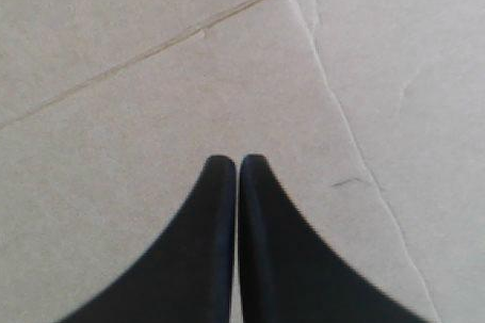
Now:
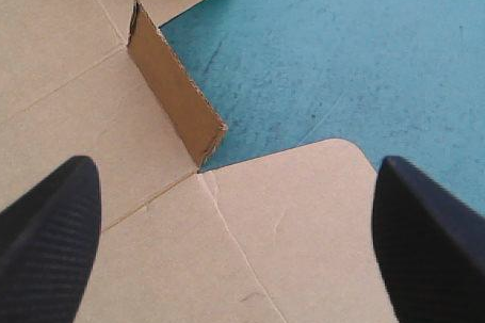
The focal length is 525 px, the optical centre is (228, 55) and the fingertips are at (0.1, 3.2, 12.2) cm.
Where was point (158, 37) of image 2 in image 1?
out of view
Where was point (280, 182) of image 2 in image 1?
[424, 21]
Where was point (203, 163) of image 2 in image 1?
out of view
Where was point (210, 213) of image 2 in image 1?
[301, 54]
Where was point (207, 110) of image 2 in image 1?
out of view
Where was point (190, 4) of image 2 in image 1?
out of view
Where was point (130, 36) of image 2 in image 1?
out of view
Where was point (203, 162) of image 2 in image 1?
out of view
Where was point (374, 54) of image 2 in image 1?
out of view
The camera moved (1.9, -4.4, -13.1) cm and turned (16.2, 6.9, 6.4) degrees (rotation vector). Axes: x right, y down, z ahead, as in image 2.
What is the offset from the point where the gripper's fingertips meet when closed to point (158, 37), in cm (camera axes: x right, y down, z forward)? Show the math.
Match in image 1: out of view, so can't triangulate
Estimated depth ~ 29.4 cm
Right of the camera = (x - centre x) * depth / focal length = (158 - 228) * 29.4 / 525 = -3.9 cm
Down from the camera = (y - centre y) * depth / focal length = (37 - 55) * 29.4 / 525 = -1.0 cm
From the fingertips = (right, down, depth) - fingertips = (-3.9, -1.0, 29.4) - (0.1, 3.2, 12.2) = (-4.0, -4.2, 17.2) cm
Would the fingertips close on that exact spot? no
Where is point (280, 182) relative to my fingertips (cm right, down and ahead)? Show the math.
Match in image 1: (424, 21)
Lens distortion: small
Without the rotation = (424, 21) rotated by (-16.2, -6.9, -6.4) degrees = (360, 152)
Parallax in x = 360 - 280 = 80 px
Pixels from centre = 360 - 228 = 132 px
Depth = (focal length * move right - pixels from centre * move ahead) / parallax = (525 * 1.9 - 132 * (-13.1)) / 80 = (997.5 - (-1729.2)) / 80 = 2726.7 / 80 = 34.1 cm
Right of the camera = (x - centre x) * depth / focal length = (280 - 228) * 34.1 / 525 = 3.4 cm
Down from the camera = (y - centre y) * depth / focal length = (182 - 55) * 34.1 / 525 = 8.2 cm
From the fingertips = (right, down, depth) - fingertips = (3.4, 8.2, 34.1) - (0.1, 3.2, 12.2) = (3.3, 5.0, 21.9) cm
Would the fingertips close on that exact spot? no
